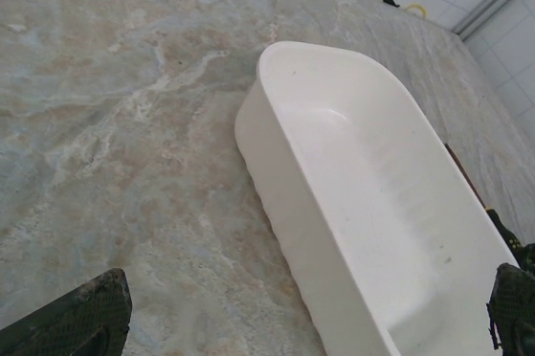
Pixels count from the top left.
Figure out whether the bin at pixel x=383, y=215 lies left or right of the hand. Format: JSON Answer: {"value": "right"}
Measured only along the gripper's pointing direction, how far away from the fingertips is the bin? (in cm) Format: JSON Answer: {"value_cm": 19.5}
